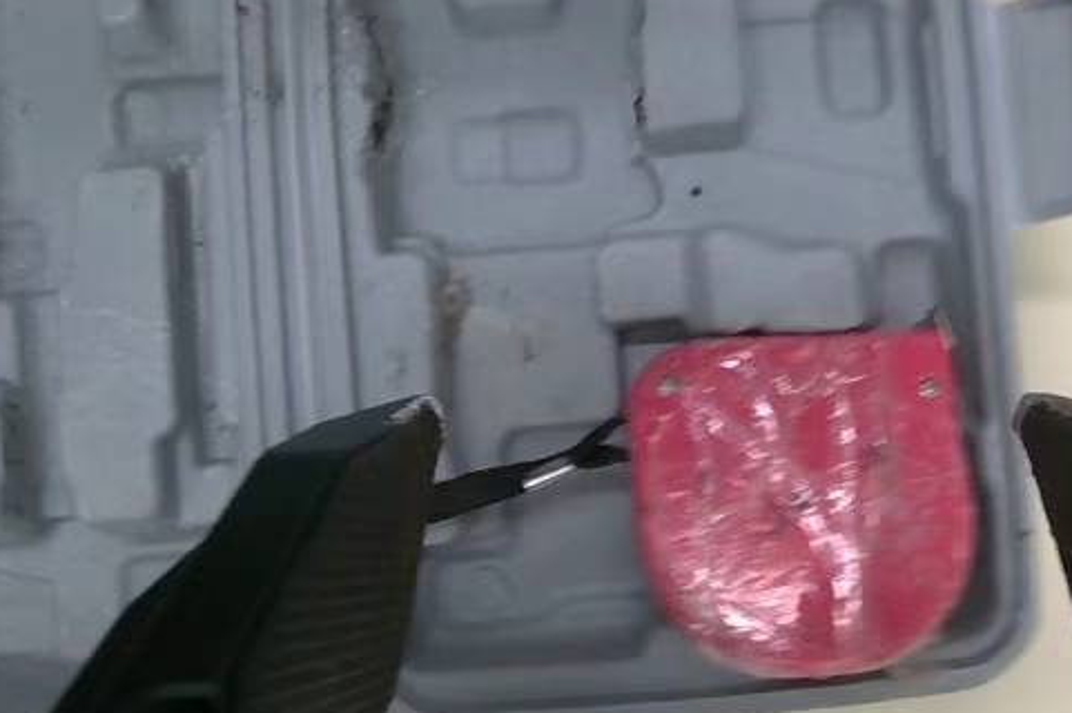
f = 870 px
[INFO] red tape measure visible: Yes.
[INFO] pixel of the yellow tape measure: No yellow tape measure in this image.
